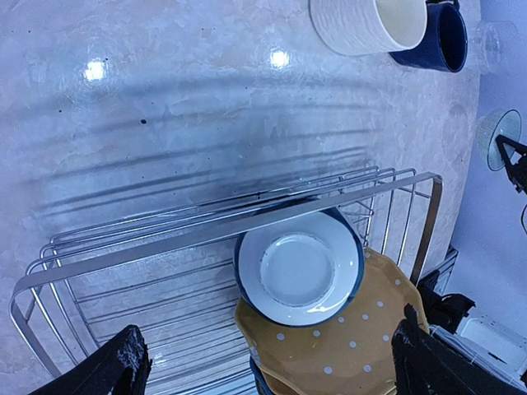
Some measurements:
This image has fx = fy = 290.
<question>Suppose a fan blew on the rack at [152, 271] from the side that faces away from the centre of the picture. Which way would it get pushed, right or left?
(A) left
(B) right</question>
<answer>(B)</answer>
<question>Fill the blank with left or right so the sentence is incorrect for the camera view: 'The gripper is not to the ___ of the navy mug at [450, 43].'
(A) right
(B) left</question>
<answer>(B)</answer>
